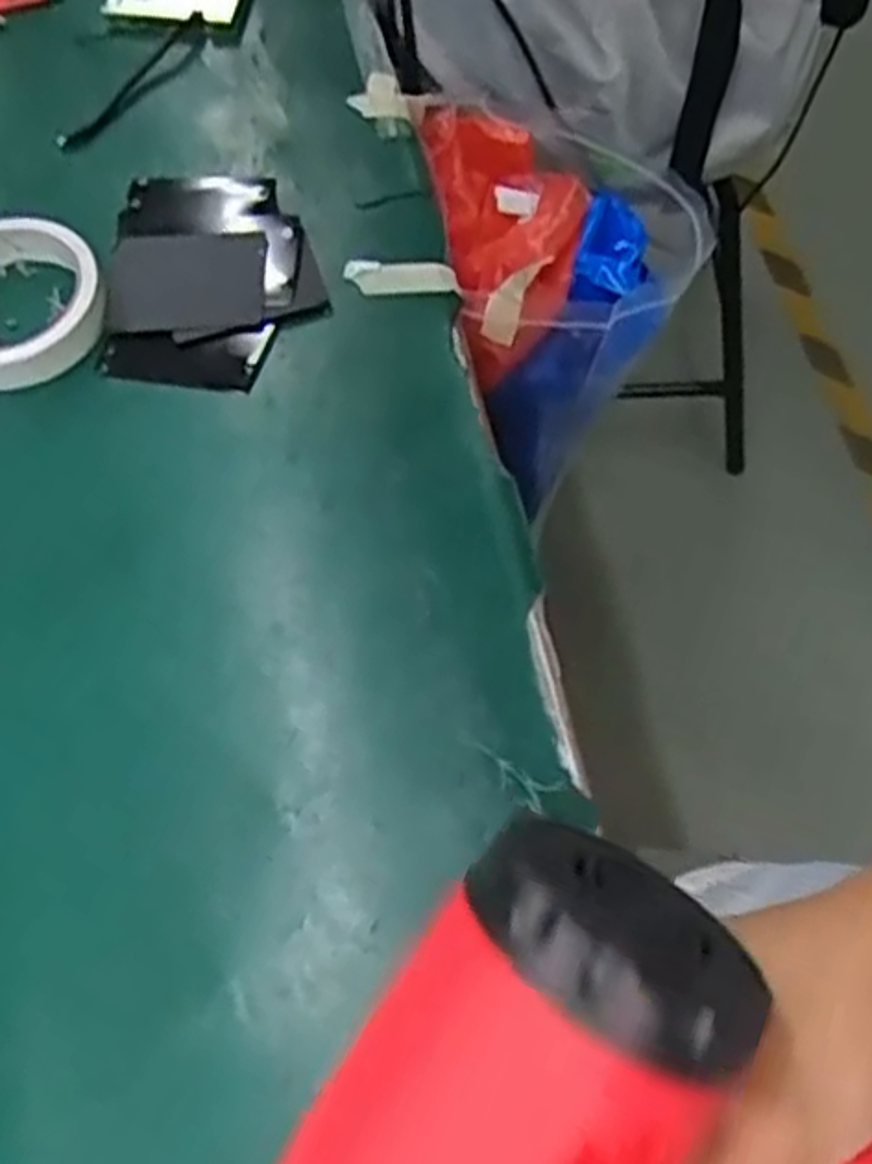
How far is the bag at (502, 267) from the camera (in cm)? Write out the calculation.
Endpoints: (428, 105), (491, 391)
True span: about 16.4 cm
Span in the image = sqrt((491 - 428)^2 + (391 - 105)^2) = 293 px
Focal length: about 1160 px
Depth = focal length * true span / span in the image = 1160 * 16.4 / 293 = 64.9 cm
